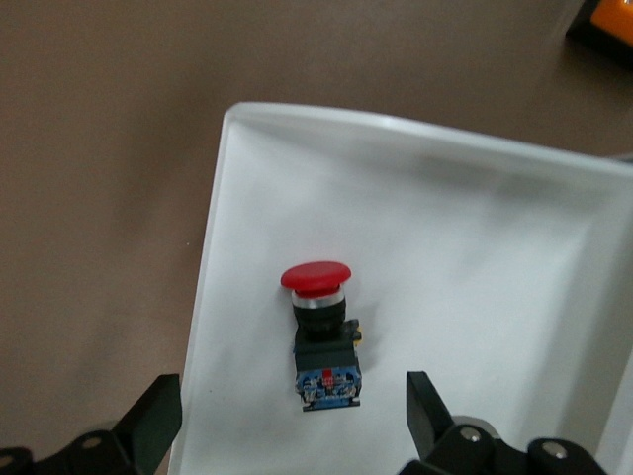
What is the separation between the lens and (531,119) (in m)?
0.36

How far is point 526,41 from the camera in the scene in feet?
1.13

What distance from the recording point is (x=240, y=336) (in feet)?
0.96

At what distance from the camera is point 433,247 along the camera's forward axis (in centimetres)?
31.0

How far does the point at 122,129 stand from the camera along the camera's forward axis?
36.0 cm

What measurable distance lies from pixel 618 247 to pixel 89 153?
1.516 ft

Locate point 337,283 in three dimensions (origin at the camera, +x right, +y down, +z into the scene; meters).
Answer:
(0.013, 0.031, 0.269)

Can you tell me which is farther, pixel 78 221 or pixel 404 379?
pixel 78 221

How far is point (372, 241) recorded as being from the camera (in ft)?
0.99

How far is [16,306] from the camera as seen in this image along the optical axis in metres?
0.38

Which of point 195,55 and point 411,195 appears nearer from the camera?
point 411,195

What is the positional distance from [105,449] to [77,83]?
365 mm

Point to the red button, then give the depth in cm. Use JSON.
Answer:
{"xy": [321, 332], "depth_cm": 27.5}

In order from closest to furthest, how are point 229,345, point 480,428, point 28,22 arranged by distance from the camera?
point 480,428
point 229,345
point 28,22

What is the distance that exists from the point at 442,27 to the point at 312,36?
11.9 cm

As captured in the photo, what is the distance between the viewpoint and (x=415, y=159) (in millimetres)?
286

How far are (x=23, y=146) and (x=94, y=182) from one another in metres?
0.07

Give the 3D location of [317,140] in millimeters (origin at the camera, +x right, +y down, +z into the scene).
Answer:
(-1, -70, 269)
